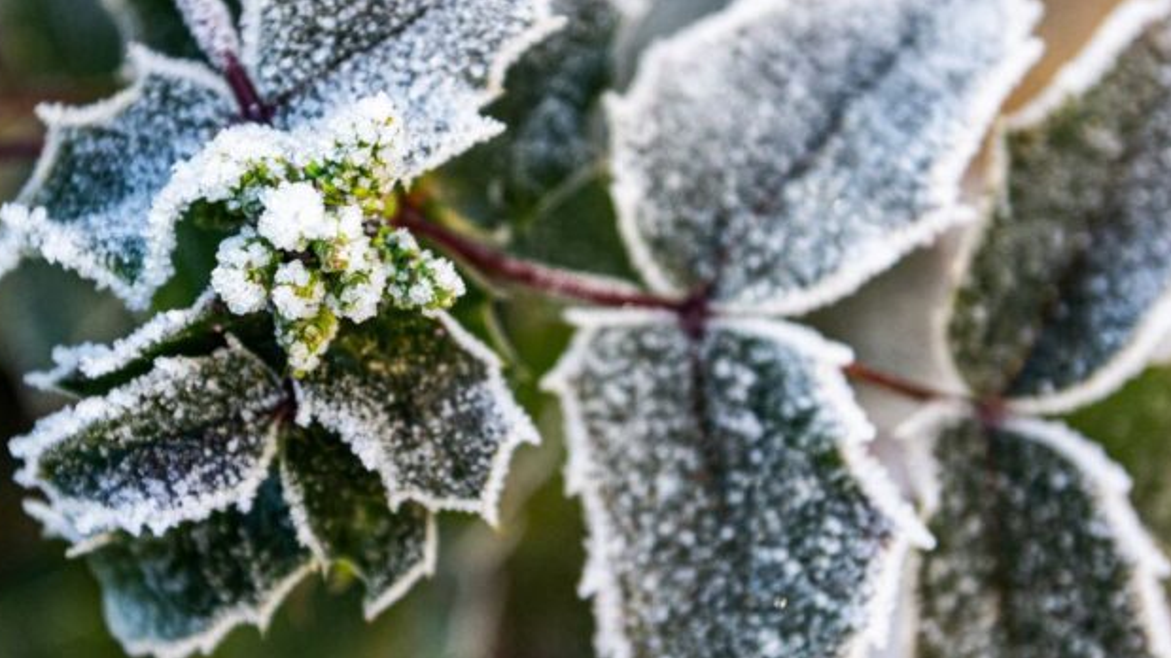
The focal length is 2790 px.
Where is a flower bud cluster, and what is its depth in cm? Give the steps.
Position in the image: (320, 229)
Endpoints: (286, 135), (352, 322)
Size in the image = √((352 - 286)² + (322 - 135)²) = 198 px
Physical size ≈ 1.8 cm
Depth = focal length × physical size / size in the image = 2790 × 1.8 / 198 = 25.4 cm
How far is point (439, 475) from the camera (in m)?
0.267
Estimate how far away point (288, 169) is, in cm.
25.3
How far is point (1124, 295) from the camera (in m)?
0.297
